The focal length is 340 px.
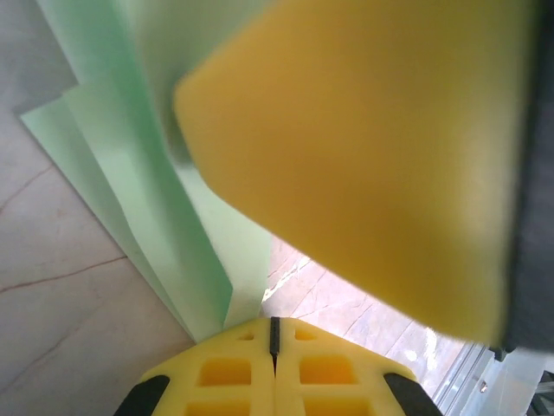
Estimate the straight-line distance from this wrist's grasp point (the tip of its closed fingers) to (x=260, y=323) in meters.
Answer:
0.011

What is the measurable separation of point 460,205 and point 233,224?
0.059m

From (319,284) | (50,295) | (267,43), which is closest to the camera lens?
(267,43)

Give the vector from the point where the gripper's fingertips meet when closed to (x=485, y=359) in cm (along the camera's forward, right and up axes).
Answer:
(20.8, 19.0, -9.9)

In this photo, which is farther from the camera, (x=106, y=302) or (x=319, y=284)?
(x=319, y=284)

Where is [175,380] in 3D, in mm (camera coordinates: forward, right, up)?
(60, -17, -31)

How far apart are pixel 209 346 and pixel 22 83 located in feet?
0.190

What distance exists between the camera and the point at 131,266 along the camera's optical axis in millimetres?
64

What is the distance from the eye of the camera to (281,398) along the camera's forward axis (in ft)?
0.181

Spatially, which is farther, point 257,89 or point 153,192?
point 153,192

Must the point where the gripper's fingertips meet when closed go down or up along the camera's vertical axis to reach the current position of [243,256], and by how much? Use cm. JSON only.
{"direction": "up", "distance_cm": 2.4}

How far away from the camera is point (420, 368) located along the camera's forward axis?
0.193m

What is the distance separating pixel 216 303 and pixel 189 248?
1.7 centimetres

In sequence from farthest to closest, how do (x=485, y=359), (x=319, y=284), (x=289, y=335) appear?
(x=485, y=359), (x=319, y=284), (x=289, y=335)

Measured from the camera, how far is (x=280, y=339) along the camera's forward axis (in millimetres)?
76

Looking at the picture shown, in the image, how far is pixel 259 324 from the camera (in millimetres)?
84

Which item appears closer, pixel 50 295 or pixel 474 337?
pixel 474 337

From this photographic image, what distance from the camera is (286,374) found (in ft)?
0.203

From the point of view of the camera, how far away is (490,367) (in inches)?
12.72

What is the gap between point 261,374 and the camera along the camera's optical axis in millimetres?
62

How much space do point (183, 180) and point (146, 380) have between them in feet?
0.122

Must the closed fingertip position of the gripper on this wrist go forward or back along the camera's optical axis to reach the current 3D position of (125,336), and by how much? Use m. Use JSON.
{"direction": "back", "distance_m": 0.026}

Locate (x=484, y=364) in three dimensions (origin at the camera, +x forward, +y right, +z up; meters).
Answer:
(0.303, 0.192, -0.140)

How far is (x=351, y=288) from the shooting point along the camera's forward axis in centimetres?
12.0

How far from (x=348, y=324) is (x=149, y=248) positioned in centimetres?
8.6

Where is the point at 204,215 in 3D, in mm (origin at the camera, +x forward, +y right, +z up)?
(72, -14, -1)
